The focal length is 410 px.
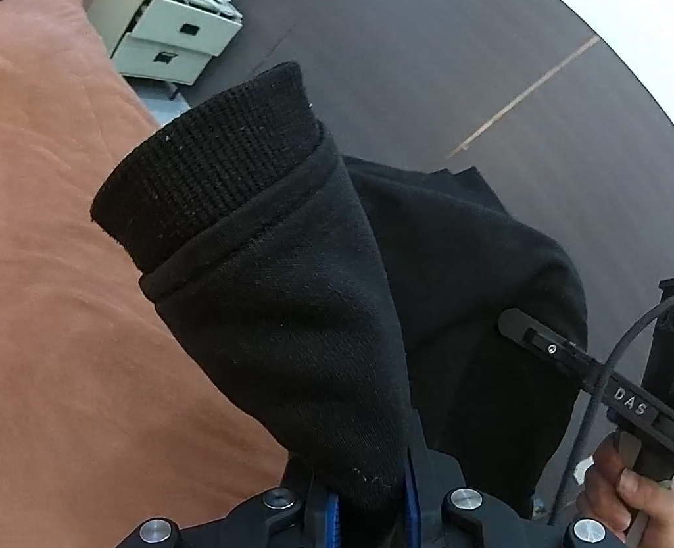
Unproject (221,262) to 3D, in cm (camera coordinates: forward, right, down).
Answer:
(6.8, -2.0, -0.2)

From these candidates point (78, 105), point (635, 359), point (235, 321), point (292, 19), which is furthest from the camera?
point (292, 19)

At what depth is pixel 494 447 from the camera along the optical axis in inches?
7.46

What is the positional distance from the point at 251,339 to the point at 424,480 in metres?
0.049

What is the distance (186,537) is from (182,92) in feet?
5.335

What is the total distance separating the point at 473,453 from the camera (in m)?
0.189

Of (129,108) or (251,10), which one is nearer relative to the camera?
(129,108)

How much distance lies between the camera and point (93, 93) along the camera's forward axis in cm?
30.6

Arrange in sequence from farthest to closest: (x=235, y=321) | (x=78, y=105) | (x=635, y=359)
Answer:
(x=635, y=359) > (x=78, y=105) > (x=235, y=321)

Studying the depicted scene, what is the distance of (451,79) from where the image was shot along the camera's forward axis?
0.976m

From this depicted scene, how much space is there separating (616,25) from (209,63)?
4.372 feet

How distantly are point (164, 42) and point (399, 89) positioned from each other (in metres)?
0.771

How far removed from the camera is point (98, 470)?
130mm

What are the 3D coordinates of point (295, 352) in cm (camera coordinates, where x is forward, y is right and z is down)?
(7.4, -0.8, 1.4)

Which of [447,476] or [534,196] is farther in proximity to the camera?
[534,196]

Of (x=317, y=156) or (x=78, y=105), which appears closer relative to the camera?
(x=317, y=156)

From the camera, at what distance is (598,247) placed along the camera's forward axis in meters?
0.867

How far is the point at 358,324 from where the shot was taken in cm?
7.8

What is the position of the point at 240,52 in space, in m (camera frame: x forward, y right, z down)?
(1.250, -0.348, -0.786)

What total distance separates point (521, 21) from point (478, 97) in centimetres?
26.7

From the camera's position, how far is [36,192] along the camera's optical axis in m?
0.212

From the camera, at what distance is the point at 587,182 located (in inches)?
33.70

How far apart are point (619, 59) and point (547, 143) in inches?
13.12
